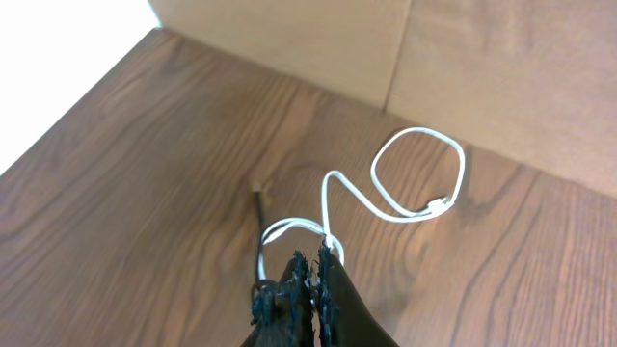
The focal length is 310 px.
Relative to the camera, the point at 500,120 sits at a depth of 337 mm.
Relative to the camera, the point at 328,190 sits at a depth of 380 mm.
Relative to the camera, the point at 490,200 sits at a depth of 359 mm.
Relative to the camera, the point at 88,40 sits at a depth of 449 mm.
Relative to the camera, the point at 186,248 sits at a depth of 360 mm.
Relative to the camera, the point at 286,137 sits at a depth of 421 mm.
